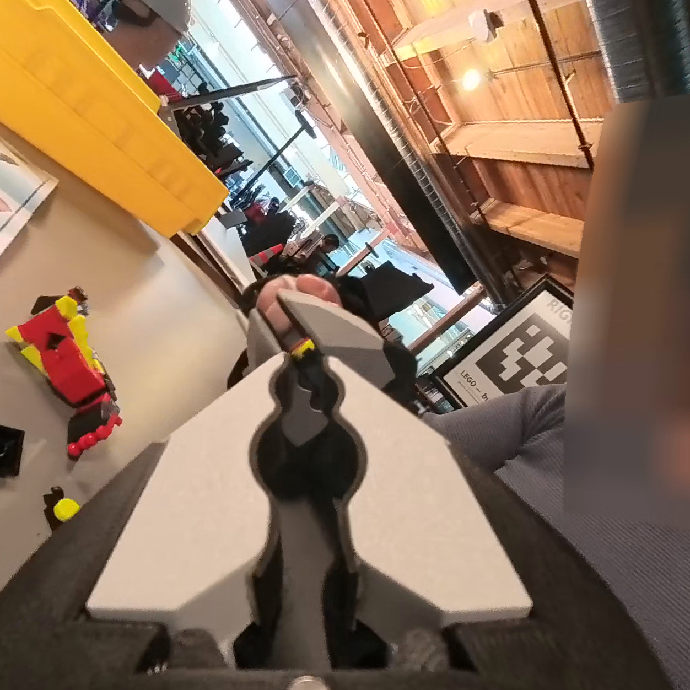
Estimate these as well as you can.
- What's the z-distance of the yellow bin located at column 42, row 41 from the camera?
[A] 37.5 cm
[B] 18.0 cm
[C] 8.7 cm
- A
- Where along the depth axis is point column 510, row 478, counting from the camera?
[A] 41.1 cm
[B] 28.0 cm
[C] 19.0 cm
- A
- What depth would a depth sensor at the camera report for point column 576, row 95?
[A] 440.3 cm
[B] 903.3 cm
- A
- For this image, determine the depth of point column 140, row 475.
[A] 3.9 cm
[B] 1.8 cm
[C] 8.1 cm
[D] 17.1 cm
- C
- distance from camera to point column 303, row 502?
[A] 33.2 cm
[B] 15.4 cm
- A
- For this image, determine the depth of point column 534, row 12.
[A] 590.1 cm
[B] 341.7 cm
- B
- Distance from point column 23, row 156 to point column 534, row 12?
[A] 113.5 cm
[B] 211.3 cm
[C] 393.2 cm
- C
